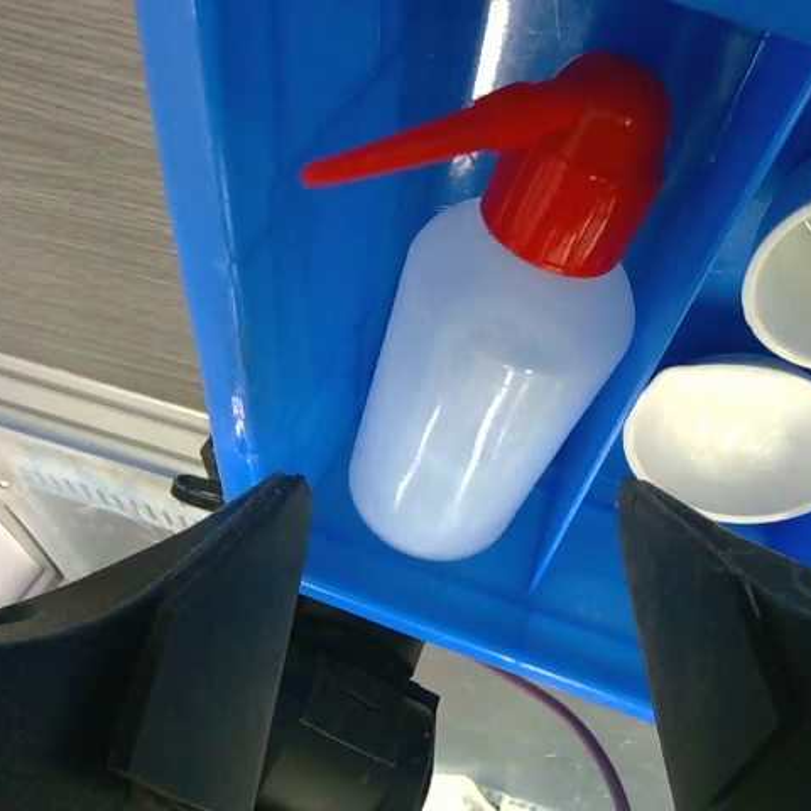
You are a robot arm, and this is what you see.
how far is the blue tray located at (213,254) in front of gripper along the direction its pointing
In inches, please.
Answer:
0.6 in
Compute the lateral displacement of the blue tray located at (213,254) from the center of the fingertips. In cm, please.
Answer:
Left by 4.3 cm
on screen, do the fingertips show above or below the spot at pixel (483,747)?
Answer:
Above
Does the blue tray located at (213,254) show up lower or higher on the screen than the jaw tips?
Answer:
Higher
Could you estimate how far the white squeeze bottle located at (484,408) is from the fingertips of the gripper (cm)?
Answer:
1.9 cm
